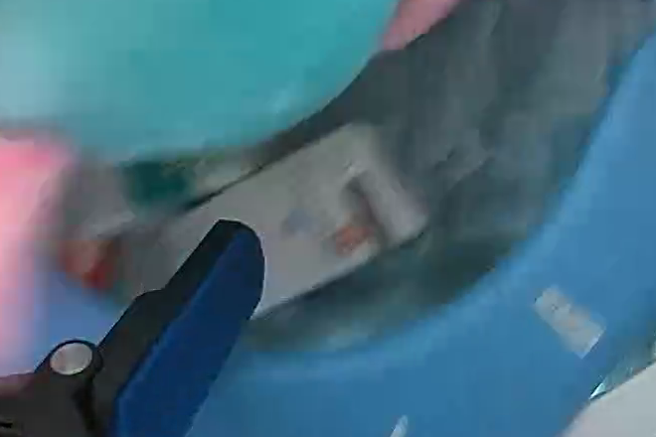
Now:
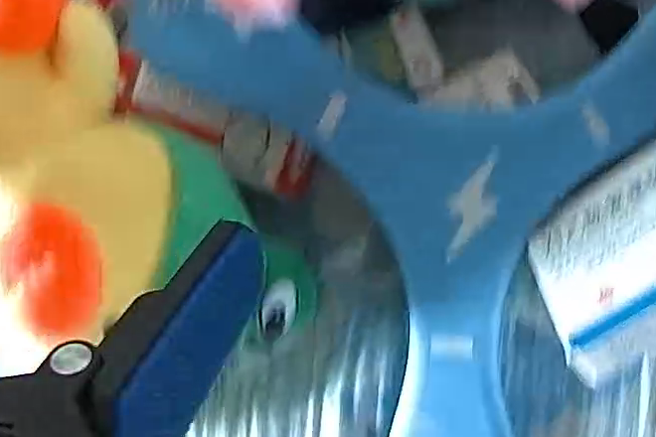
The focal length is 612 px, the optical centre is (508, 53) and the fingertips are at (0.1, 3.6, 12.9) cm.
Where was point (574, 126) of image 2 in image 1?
[531, 321]
